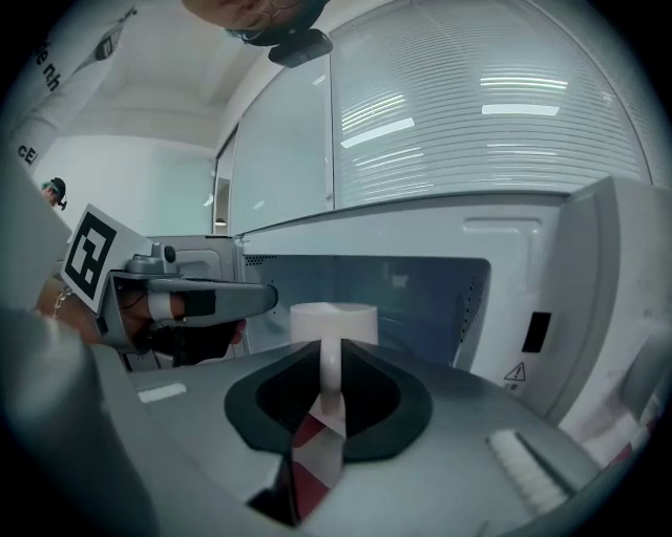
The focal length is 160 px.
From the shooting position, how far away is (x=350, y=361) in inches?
3.53

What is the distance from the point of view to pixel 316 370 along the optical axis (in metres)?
0.095

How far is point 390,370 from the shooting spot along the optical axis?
65 mm

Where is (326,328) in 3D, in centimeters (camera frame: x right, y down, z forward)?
(-0.8, 4.5, 10.8)

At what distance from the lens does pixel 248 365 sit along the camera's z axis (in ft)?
0.209

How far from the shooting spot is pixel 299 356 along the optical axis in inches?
3.27

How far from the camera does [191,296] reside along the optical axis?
3.73 inches

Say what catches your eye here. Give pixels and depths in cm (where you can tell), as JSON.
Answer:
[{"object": "open microwave", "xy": [421, 284]}, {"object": "white cup", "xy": [333, 321], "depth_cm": 10.9}]

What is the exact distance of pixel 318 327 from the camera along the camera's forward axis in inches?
4.29

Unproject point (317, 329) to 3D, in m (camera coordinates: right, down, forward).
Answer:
(-0.014, 0.046, 0.109)

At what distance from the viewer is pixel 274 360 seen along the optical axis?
0.071m
